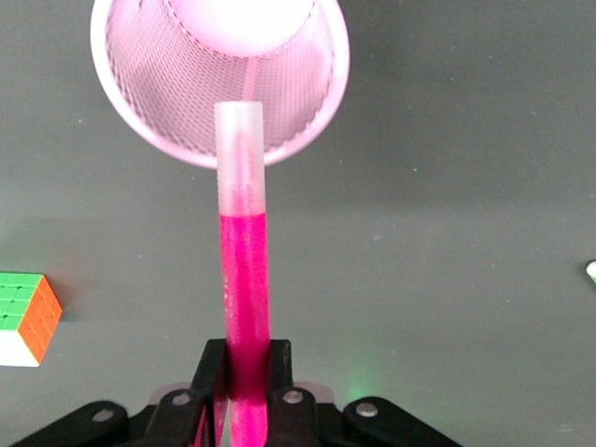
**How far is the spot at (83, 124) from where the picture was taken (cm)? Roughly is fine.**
28 centimetres

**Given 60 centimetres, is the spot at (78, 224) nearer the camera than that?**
yes

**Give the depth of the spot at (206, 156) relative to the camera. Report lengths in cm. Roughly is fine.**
18 centimetres

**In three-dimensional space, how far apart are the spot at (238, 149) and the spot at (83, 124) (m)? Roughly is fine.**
0.19 metres

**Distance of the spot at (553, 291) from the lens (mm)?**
409 millimetres

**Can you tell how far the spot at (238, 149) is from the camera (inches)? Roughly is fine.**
5 inches

